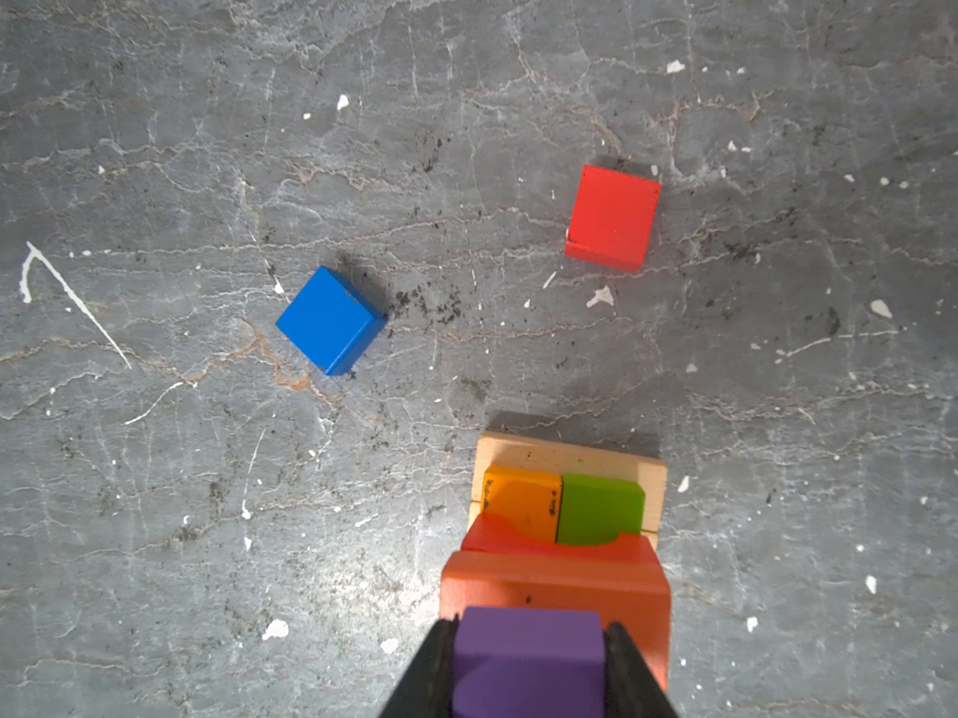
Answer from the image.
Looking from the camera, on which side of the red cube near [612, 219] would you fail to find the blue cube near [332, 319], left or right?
right
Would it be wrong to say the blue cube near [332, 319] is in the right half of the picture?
yes
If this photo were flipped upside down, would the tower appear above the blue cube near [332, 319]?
yes
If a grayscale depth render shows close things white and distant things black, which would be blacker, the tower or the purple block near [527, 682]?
the tower
